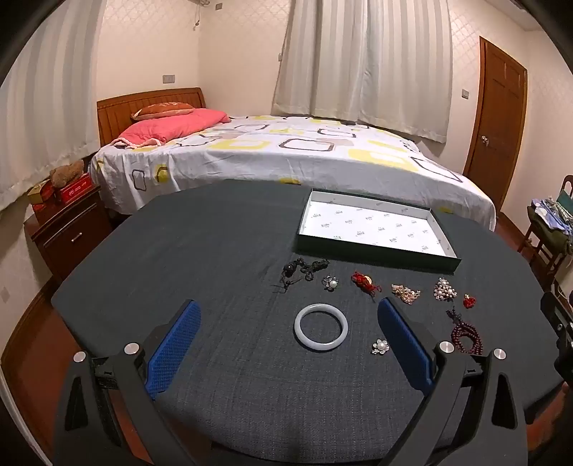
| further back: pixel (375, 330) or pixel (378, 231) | pixel (378, 231) |
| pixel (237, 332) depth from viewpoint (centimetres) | 25.6 |
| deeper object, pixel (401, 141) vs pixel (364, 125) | pixel (364, 125) |
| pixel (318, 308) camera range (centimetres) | 28.7 |
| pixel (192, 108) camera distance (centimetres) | 131.2 |
